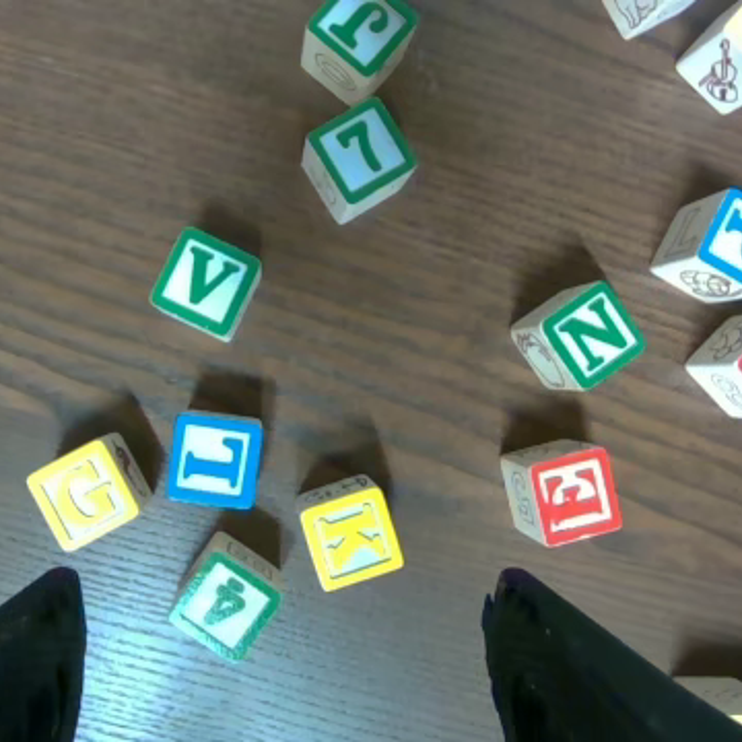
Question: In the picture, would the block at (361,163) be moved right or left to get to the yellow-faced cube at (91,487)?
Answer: left

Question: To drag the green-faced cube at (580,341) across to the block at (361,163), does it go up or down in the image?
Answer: up

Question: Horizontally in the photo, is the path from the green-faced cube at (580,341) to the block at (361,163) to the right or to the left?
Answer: left

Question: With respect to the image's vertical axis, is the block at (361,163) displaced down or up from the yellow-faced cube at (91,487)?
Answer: up

